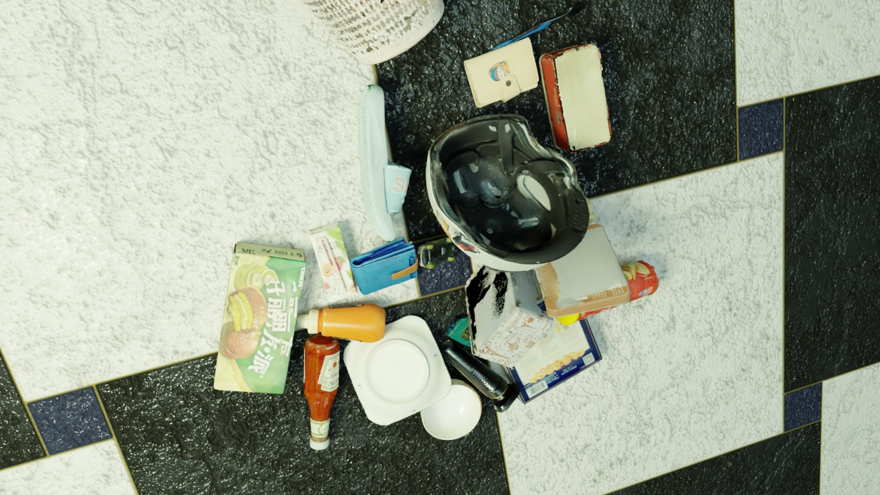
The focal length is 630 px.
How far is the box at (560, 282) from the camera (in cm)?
103.9
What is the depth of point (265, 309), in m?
0.999
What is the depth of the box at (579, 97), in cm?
105.5
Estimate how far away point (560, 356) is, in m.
1.166
